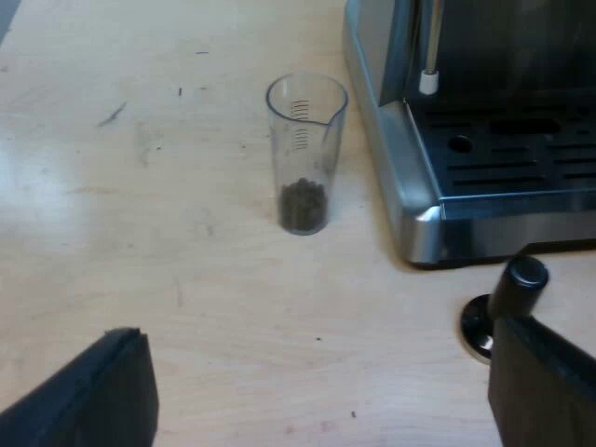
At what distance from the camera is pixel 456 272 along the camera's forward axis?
1.357ft

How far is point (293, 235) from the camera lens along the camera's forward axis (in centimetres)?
43.3

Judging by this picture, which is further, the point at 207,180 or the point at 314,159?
the point at 207,180

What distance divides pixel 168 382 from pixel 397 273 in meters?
0.175

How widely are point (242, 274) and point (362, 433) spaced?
0.459 feet

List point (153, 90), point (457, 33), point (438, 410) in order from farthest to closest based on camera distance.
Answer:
point (153, 90), point (457, 33), point (438, 410)

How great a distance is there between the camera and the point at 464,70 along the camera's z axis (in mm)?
436

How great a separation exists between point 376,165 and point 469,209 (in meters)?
0.101

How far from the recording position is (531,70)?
44.6cm

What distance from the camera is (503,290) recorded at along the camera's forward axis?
0.336m

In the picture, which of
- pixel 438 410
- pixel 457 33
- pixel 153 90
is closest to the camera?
pixel 438 410

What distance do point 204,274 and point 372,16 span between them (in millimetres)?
249

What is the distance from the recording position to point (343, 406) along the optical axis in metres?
0.347

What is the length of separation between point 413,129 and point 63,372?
37.1 centimetres

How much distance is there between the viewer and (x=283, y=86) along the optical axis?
1.222 feet

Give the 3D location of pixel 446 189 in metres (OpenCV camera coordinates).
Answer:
(0.097, -0.033, 0.387)

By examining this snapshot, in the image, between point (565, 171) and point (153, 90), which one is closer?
point (565, 171)

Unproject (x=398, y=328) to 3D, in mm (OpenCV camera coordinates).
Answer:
(63, 61, 382)

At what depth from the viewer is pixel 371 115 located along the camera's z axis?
0.468 meters

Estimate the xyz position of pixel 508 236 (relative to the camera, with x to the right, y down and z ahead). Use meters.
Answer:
(0.140, -0.001, 0.392)

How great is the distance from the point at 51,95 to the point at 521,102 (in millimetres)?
418

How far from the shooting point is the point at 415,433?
33.7cm

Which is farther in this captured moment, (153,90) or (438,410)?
(153,90)
